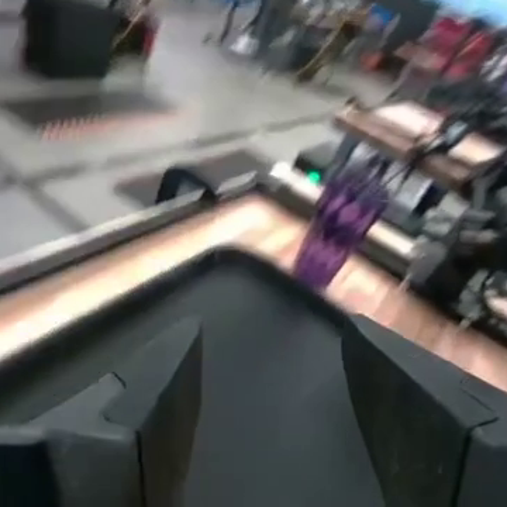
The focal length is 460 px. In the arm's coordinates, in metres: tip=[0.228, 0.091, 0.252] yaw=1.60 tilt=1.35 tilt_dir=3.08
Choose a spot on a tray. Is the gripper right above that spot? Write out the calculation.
Tray: pixel (248, 324)
Spot straight below the gripper: below the image
Offset right in the image ≈ 0.099 m
Offset up in the image ≈ 0.319 m
Image right, in the arm's axes = (cos(yaw), sin(yaw)) = (cos(1.60), sin(1.60)) = (-0.029, 1.000)
Image up, in the arm's axes = (-sin(yaw), cos(yaw)) = (-1.000, -0.029)
Move = offset right × image right + offset up × image up = 0.099 × (-0.029, 1.000) + 0.319 × (-1.000, -0.029) = (-0.322, 0.090) m
Target = tip + move = (0.228, 0.091) + (-0.322, 0.090) = (-0.094, 0.181) m
Length of the move = √((-0.322)² + 0.090²) = 0.334 m
Lined up (within 0.02 m)? 0.334 ≥ 0.02, so no
